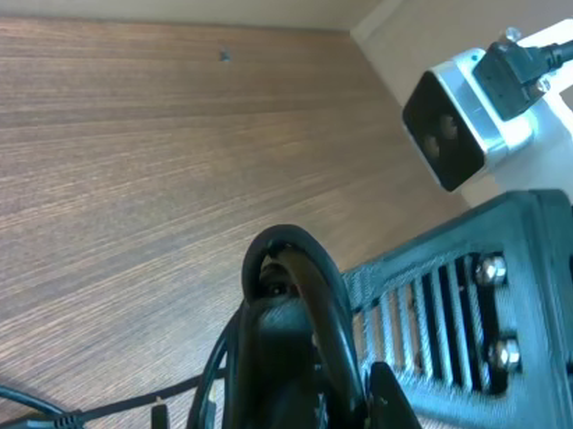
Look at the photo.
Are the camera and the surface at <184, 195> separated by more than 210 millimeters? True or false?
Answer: true
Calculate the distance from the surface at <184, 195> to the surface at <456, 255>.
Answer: I'd say 331 millimeters.
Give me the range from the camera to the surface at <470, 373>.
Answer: The depth is 110 millimeters.
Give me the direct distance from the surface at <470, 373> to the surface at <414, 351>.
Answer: About 15 millimeters, straight-line.
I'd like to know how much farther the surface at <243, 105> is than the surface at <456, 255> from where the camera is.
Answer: Roughly 415 millimeters.
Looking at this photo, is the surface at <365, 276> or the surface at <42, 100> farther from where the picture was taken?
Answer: the surface at <42, 100>
